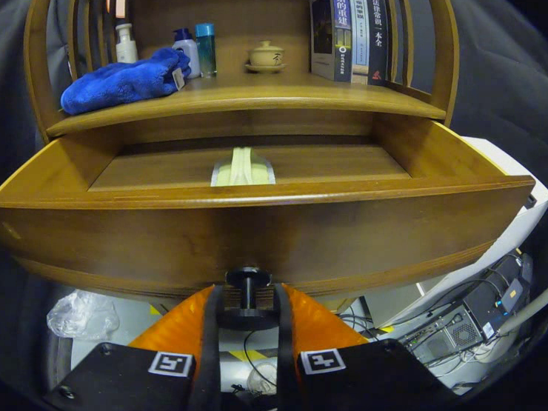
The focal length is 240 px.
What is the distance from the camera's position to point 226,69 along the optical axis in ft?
1.70

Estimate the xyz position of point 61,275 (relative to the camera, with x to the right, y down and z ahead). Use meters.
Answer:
(-0.185, 0.076, 0.145)

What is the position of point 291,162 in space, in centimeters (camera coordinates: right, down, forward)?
(2.8, -7.5, 36.7)

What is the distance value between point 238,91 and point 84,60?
315 mm

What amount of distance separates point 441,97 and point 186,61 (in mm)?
430

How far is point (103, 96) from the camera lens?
23.4 cm

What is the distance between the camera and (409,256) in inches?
6.54

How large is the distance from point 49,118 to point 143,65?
0.17 metres

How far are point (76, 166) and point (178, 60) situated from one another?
0.879 ft

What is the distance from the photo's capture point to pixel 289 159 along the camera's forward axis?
0.37 meters

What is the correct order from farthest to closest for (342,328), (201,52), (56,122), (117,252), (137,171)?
(201,52) > (137,171) > (56,122) > (117,252) > (342,328)

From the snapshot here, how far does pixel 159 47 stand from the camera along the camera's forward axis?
1.443 feet

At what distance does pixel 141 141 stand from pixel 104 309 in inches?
35.43

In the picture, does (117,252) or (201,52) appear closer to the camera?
(117,252)

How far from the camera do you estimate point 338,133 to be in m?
0.46

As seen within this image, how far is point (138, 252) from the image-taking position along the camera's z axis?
135mm

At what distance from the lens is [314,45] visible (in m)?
0.45

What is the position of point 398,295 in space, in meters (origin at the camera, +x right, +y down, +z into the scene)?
(0.438, 0.355, 0.706)

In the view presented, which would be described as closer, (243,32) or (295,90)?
(295,90)

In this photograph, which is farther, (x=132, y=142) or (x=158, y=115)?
(x=132, y=142)

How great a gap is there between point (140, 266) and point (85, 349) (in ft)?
3.36

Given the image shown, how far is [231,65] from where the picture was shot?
51.1 centimetres

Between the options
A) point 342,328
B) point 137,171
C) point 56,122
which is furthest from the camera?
point 137,171
